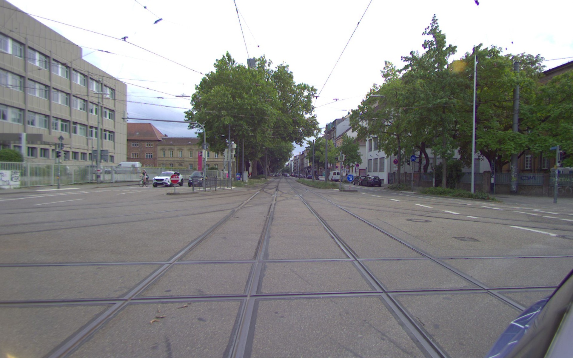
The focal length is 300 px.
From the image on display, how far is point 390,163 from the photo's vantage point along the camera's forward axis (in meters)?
47.2

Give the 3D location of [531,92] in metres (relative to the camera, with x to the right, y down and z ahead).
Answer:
(21.27, -6.85, 25.34)

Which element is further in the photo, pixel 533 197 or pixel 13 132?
pixel 13 132

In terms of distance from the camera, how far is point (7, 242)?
5846 mm

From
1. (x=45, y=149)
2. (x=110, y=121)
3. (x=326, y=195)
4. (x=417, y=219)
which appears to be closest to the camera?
(x=417, y=219)

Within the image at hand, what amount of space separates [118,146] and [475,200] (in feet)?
236

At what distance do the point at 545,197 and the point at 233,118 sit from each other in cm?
2668

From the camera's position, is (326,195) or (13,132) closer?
(326,195)

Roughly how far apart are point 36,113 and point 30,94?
288cm

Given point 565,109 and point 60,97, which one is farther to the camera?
point 60,97

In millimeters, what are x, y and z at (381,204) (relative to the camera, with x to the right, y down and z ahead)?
(4755, 1340, 14191)

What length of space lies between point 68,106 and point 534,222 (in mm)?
64819

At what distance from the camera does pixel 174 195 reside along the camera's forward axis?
1746 cm

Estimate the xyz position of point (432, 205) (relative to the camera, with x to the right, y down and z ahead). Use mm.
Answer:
(6908, 1347, 13616)

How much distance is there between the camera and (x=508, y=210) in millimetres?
12602

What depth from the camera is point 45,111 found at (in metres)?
47.6

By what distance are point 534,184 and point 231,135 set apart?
104ft

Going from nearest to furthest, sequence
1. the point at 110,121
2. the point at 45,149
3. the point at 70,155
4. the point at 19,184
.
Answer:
the point at 19,184, the point at 45,149, the point at 70,155, the point at 110,121

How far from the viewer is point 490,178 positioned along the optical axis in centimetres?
2496

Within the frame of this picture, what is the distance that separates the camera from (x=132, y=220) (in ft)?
28.2

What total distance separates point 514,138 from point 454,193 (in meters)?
6.34

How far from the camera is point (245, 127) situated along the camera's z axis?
112 feet

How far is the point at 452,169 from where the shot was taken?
29.1m
